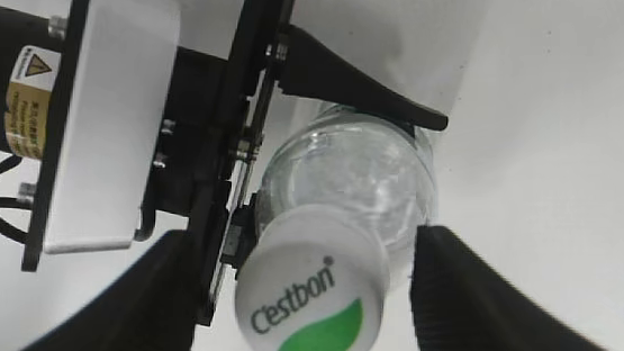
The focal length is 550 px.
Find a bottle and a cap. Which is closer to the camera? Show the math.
Bottle: pixel (346, 195), depth ~ 15.8 cm
Cap: pixel (312, 288), depth ~ 11.3 cm
Compare the depths: 11.3 < 15.8
Closer: cap
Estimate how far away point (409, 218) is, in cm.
16.1
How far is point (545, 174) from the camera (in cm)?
27.3
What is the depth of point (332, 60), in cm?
20.8
